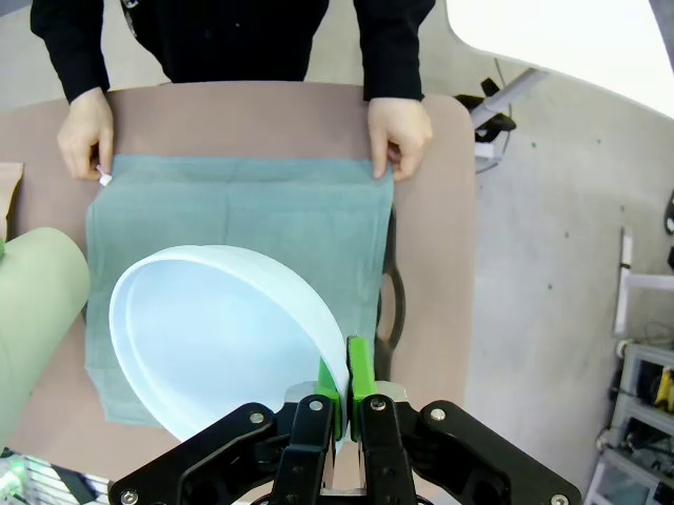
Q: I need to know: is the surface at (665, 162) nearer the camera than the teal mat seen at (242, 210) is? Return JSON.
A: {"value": false}
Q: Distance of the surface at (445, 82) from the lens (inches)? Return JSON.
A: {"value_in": 55.0}
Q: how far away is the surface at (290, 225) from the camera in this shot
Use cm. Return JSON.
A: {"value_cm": 46.7}
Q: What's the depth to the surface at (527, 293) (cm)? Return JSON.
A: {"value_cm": 144.0}
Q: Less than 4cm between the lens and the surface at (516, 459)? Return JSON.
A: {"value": false}
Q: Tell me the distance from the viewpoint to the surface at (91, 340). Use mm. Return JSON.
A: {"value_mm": 448}
